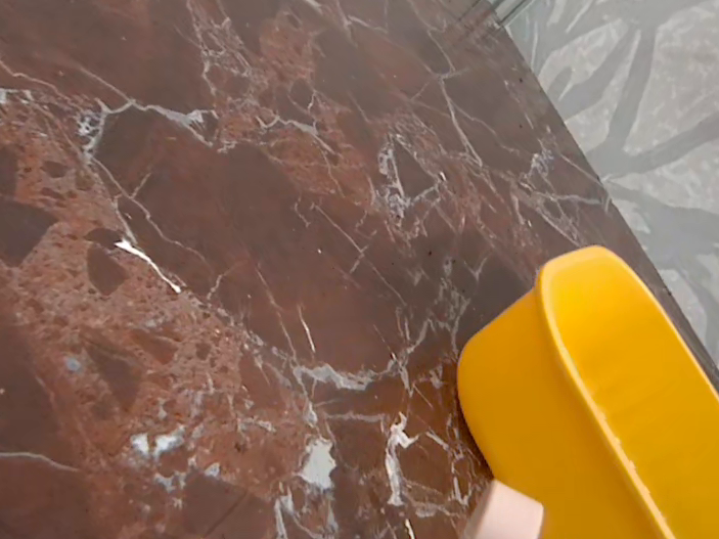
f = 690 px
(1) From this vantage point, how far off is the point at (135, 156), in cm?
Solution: 26.5
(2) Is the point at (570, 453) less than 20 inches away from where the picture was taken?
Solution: yes
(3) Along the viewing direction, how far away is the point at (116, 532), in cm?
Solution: 18.6
